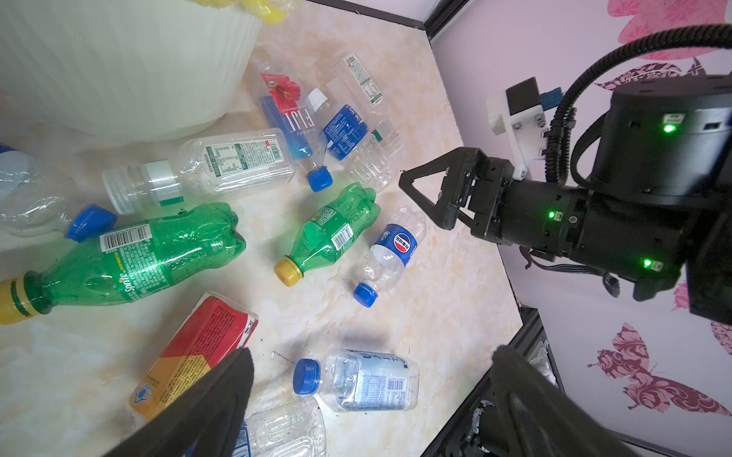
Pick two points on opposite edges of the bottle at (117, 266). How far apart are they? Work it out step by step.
True span ≈ 5.4 cm
Edges: (106, 233), (129, 301)
Span in pixels = √((129 - 106)² + (301 - 233)²) = 72 px
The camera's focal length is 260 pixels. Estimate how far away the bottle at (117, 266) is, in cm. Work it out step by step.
Depth = focal length × true span / span in pixels = 260 × 5.4 / 72 = 19.5 cm
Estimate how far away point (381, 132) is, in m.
0.41
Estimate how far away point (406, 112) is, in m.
0.52
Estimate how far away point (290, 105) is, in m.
0.32
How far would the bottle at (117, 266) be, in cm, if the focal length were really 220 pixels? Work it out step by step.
Depth = focal length × true span / span in pixels = 220 × 5.4 / 72 = 16.5 cm
